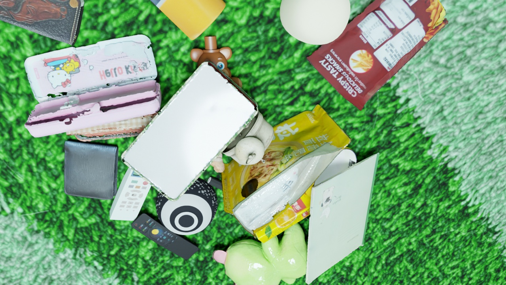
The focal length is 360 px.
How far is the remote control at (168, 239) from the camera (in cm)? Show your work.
Edges: (135, 218), (192, 254)
True size across the line of sight ≈ 13.7 cm
Size in the image = √((192 − 135)² + (254 − 218)²) = 67 px
Depth = focal length × true size ÷ size in the image = 360 × 13.7 ÷ 67 = 73.6 cm
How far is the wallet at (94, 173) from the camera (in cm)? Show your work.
Edges: (91, 142), (91, 197)
True size across the line of sight ≈ 10.0 cm
Size in the image = 197 − 142 = 55 px
Depth = focal length × true size ÷ size in the image = 360 × 10.0 ÷ 55 = 65.5 cm
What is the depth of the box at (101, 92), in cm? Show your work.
Edges: (24, 124), (161, 98)
True size across the line of sight ≈ 22.0 cm
Size in the image = √((161 − 24)² + (124 − 98)²) = 139 px
Depth = focal length × true size ÷ size in the image = 360 × 22.0 ÷ 139 = 57.0 cm
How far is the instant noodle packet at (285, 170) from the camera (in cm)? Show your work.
Edges: (225, 211), (338, 125)
True size across the line of sight ≈ 24.4 cm
Size in the image = √((338 − 225)² + (211 − 125)²) = 142 px
Depth = focal length × true size ÷ size in the image = 360 × 24.4 ÷ 142 = 61.9 cm
